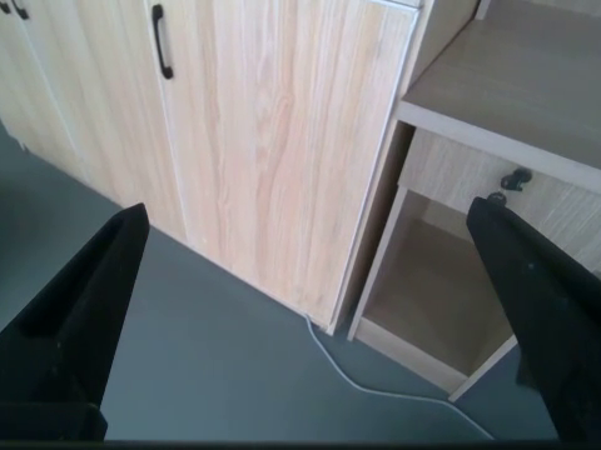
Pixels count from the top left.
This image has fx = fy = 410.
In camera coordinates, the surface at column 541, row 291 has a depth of 4 in.
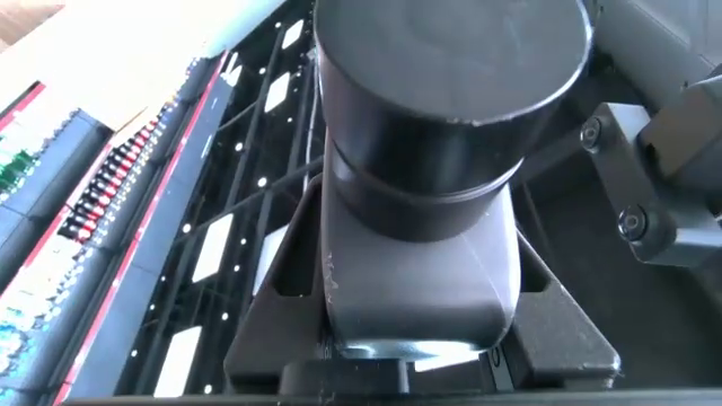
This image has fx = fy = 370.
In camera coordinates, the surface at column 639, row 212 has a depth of 7 in.
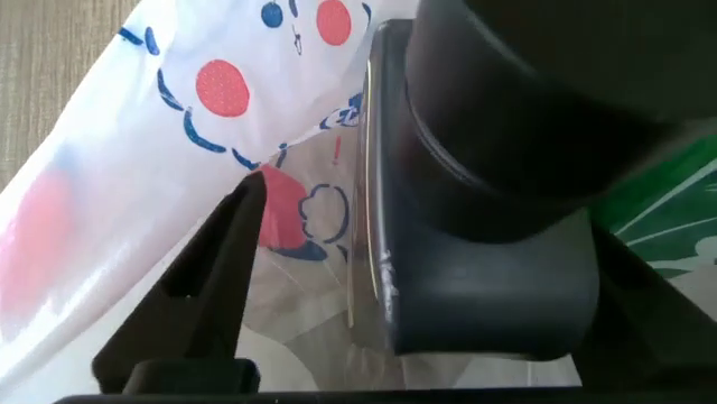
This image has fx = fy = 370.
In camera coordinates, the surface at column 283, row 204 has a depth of 6 in.
